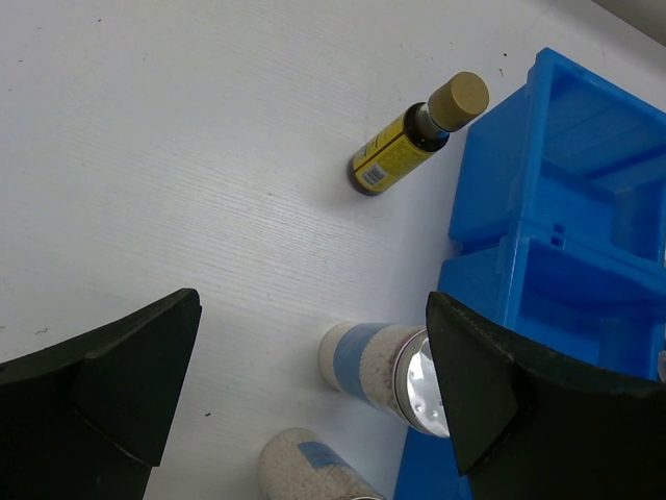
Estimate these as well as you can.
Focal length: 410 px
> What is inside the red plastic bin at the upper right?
The plastic bin at the upper right is blue rather than red, and no contents are visible inside it.
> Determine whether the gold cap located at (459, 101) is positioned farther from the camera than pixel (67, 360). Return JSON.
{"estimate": true}
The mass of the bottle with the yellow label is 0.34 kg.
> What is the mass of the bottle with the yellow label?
The mass of the bottle with the yellow label is 0.34 kg.
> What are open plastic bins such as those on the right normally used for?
Storing and organising small items
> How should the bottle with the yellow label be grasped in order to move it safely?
It should be gripped gently but firmly around its body rather than by its cap.
